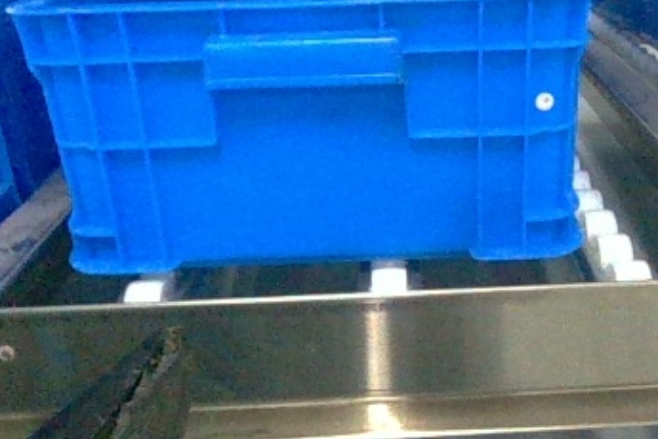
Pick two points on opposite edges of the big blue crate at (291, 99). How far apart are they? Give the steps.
True size ≈ 29.6 cm
Opposite edges: (50, 108), (576, 89)
Size in pixels = √((576 − 50)² + (108 − 89)²) = 526 px
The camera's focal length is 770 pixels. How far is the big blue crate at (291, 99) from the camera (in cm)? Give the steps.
Depth = focal length × true size / size in pixels = 770 × 29.6 / 526 = 43.3 cm
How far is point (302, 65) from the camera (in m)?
0.40
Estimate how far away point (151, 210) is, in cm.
45.3
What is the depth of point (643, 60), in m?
0.93
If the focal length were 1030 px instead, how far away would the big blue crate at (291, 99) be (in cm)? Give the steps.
Depth = focal length × true size / size in pixels = 1030 × 29.6 / 526 = 58.0 cm
